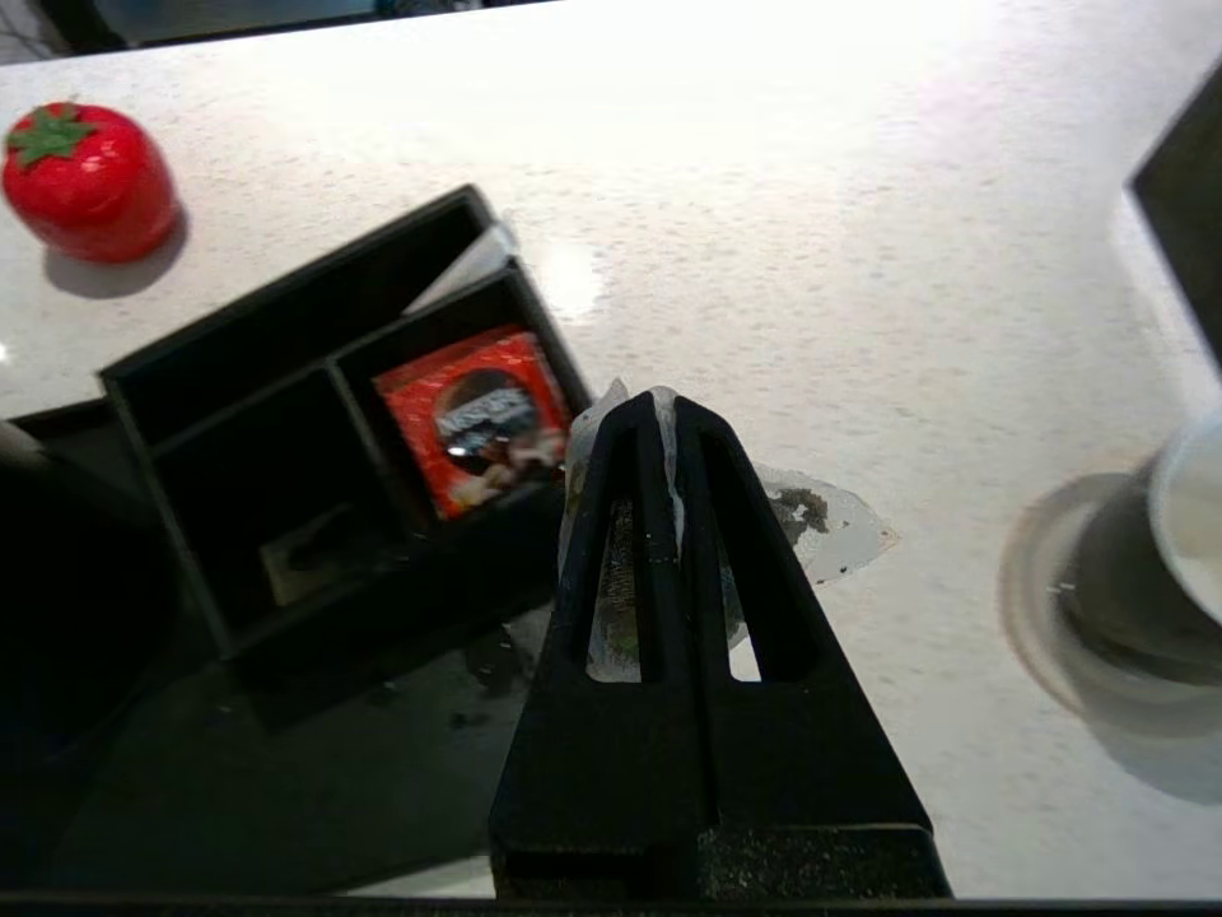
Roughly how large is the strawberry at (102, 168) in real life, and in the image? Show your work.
Physical size ≈ 7.4 cm
Opposite edges: (37, 235), (142, 129)
Apparent size = √((142 − 37)² + (235 − 129)²) = 149 px
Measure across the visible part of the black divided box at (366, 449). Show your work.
Physical size ≈ 16.7 cm
Opposite edges: (281, 278), (460, 635)
Apparent size = √((460 − 281)² + (635 − 278)²) = 399 px
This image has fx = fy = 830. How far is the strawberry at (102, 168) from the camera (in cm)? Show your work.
Distance from the camera = focal length × physical size ÷ apparent size = 830 × 7.4 ÷ 149 = 41.2 cm
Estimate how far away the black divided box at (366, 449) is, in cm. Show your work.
Distance from the camera = focal length × physical size ÷ apparent size = 830 × 16.7 ÷ 399 = 34.7 cm
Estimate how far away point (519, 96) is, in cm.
48.5
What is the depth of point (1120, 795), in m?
0.33
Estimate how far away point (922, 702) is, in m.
0.35
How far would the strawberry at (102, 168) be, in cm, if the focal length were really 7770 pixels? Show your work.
Distance from the camera = focal length × physical size ÷ apparent size = 7770 × 7.4 ÷ 149 = 385.9 cm
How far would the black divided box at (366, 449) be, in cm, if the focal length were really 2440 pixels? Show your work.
Distance from the camera = focal length × physical size ÷ apparent size = 2440 × 16.7 ÷ 399 = 102.1 cm
